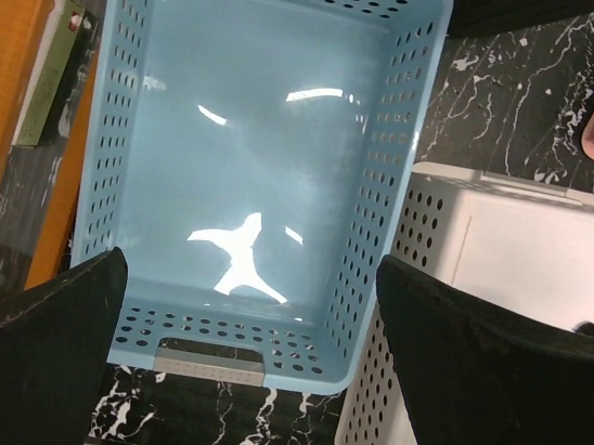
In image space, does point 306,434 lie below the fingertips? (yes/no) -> Yes
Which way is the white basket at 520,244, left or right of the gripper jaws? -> Right
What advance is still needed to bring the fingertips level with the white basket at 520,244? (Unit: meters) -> 0.091 meters
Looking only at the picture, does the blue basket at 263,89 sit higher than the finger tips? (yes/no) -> Yes
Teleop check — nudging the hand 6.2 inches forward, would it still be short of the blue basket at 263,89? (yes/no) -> Yes
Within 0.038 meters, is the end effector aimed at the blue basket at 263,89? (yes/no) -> No
